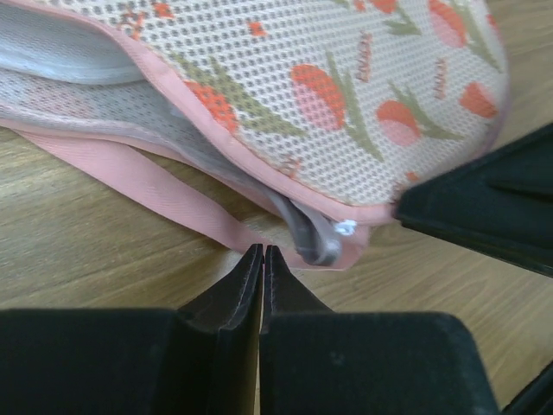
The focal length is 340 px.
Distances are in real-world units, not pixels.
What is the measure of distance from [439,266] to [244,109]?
187 millimetres

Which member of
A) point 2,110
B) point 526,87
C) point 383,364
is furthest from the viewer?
point 526,87

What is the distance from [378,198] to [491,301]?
19.7 centimetres

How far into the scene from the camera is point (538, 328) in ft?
1.00

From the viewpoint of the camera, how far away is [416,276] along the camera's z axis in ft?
0.76

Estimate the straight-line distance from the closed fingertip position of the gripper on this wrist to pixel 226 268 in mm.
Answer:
32

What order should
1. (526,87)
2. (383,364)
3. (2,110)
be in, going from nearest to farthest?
(383,364), (2,110), (526,87)

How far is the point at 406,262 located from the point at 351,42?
0.476 feet

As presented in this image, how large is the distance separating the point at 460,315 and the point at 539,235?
0.16m

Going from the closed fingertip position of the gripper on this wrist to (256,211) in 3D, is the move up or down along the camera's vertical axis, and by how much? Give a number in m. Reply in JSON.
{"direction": "up", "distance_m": 0.019}

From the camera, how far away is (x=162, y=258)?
0.16 metres

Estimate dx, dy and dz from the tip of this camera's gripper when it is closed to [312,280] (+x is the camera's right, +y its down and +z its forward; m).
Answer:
(0.026, 0.021, 0.046)

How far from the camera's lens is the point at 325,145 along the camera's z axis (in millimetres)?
142

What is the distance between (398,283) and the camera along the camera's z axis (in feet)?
0.74

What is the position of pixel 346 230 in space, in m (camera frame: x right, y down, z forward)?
(0.029, 0.008, 0.147)

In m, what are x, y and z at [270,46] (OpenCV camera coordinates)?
(-0.004, -0.069, 0.140)

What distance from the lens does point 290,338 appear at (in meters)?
0.03

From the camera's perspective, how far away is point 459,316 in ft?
0.84

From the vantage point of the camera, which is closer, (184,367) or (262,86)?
(184,367)

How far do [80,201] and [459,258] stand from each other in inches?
9.82

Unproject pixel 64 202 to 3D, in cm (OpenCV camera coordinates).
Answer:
(-9.0, -0.4, 14.0)

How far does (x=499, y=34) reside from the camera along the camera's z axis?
273 millimetres

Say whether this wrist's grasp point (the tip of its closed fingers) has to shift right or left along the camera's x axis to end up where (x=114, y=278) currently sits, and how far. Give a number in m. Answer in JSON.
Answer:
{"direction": "left", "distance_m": 0.066}

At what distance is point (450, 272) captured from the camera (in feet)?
0.82

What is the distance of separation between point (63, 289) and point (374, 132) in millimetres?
149

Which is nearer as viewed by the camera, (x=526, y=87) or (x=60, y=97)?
(x=60, y=97)
